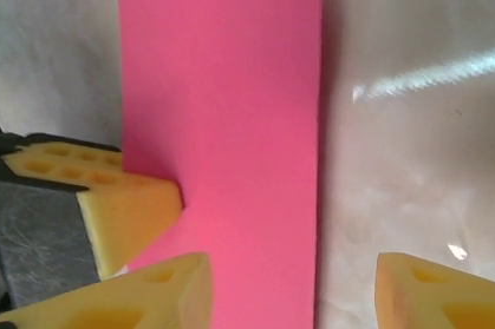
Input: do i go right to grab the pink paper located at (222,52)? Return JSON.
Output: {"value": false}
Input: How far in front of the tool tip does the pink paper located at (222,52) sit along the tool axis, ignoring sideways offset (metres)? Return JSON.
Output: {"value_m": 0.070}
